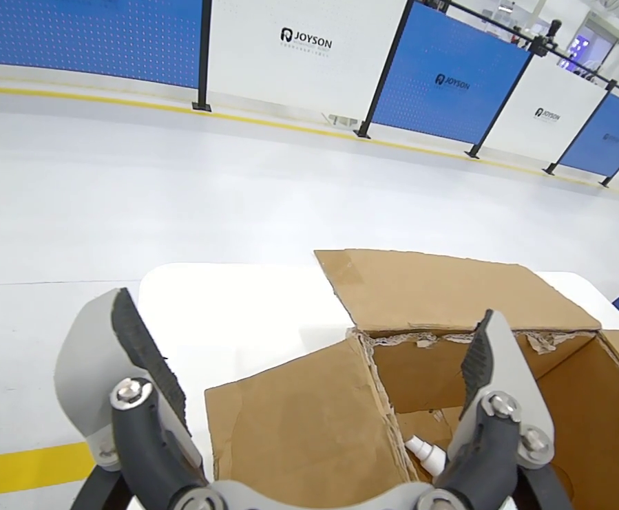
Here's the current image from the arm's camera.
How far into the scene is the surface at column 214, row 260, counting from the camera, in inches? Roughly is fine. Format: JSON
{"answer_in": 57}
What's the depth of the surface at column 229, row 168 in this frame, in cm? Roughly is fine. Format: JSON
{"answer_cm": 209}
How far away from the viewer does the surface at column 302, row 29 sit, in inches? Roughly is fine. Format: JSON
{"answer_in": 102}
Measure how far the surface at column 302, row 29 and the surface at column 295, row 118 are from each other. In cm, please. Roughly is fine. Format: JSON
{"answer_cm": 67}
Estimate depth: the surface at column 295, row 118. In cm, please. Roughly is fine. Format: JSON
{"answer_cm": 308}
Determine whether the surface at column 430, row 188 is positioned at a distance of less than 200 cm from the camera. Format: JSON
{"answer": false}
